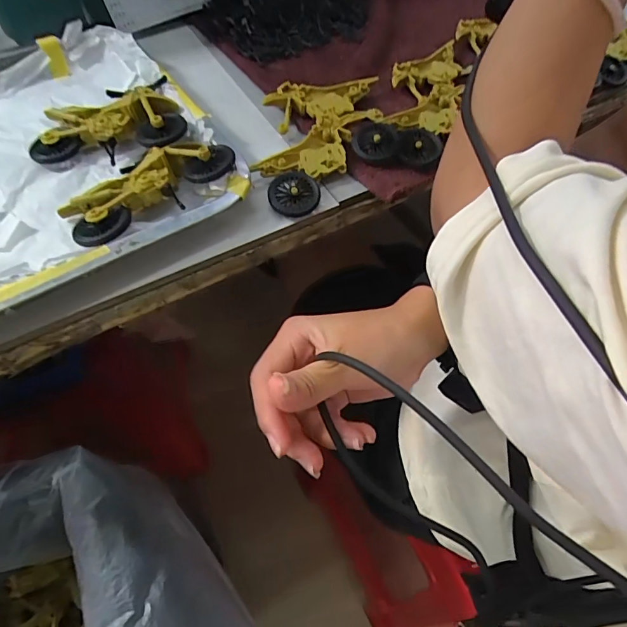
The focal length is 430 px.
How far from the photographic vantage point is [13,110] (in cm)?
36.2

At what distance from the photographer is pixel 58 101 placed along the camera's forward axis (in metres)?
0.374

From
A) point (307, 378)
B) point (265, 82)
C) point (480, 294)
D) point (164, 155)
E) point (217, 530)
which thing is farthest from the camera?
point (217, 530)

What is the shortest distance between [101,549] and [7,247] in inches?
8.34

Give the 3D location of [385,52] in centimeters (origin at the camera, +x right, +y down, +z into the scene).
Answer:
(7.2, -26.0, 42.8)

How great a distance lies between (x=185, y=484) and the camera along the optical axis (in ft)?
2.923

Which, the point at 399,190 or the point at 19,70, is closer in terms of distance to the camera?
the point at 399,190

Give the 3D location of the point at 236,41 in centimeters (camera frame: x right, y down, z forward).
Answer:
(-7.7, -27.1, 42.9)

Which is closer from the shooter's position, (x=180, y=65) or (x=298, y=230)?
(x=298, y=230)

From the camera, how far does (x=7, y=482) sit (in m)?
0.311

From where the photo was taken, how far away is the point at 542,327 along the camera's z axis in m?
0.170

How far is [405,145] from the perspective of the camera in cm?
34.6

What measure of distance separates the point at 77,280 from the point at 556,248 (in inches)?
10.06

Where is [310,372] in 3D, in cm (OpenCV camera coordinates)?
(-0.2, 3.2, 23.0)

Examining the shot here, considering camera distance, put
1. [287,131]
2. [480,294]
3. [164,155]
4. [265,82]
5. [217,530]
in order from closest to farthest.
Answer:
1. [480,294]
2. [164,155]
3. [287,131]
4. [265,82]
5. [217,530]

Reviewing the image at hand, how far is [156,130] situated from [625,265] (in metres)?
0.308

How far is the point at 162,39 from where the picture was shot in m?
0.445

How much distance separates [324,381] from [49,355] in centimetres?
18.2

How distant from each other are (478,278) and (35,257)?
0.910 ft

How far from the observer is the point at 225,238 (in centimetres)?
30.4

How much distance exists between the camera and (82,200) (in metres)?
0.295

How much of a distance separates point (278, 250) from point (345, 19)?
305mm

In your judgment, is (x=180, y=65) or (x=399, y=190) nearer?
(x=399, y=190)
